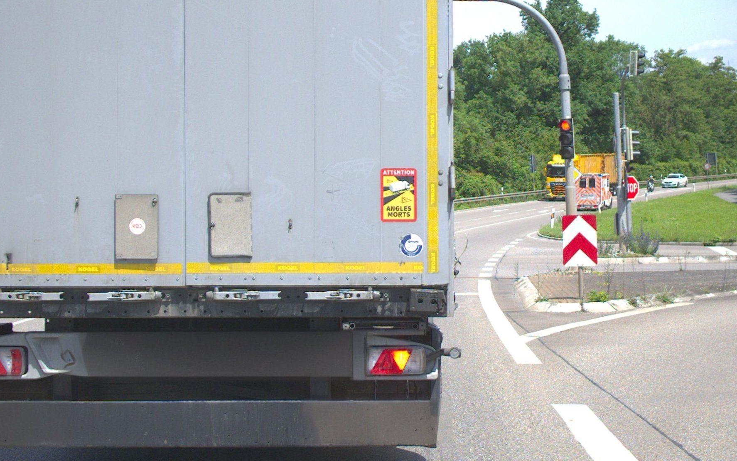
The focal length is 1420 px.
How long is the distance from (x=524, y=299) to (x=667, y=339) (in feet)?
24.0

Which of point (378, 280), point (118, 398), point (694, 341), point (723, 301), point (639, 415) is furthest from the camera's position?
point (723, 301)

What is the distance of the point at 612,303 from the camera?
2040cm

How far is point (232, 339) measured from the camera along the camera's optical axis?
10.9 m

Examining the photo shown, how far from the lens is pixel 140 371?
6863 millimetres

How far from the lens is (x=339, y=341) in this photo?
10.9m

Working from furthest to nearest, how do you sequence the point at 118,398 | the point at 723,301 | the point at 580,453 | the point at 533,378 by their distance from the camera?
the point at 723,301 → the point at 533,378 → the point at 580,453 → the point at 118,398

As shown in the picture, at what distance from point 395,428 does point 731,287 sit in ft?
57.7

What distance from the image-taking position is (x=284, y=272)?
6626 millimetres

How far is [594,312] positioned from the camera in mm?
20264

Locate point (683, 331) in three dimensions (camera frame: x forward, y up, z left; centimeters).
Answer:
(1738, -122, -384)

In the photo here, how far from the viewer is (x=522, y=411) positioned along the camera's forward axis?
10.6 m

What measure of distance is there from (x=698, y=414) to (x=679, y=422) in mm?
363

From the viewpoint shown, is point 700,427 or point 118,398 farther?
point 700,427

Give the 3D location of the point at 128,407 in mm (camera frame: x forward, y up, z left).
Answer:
(7758, -959, 1310)

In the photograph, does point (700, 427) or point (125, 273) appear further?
point (700, 427)

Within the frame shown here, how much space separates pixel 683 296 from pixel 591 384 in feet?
32.6

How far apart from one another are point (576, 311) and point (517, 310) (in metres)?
0.92

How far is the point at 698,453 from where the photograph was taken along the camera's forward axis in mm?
8939

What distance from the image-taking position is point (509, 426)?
32.9 ft

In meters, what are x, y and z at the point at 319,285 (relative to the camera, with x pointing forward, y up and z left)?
(6.86, -0.26, 0.24)

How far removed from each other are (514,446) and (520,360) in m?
5.08

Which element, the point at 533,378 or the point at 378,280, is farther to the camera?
the point at 533,378
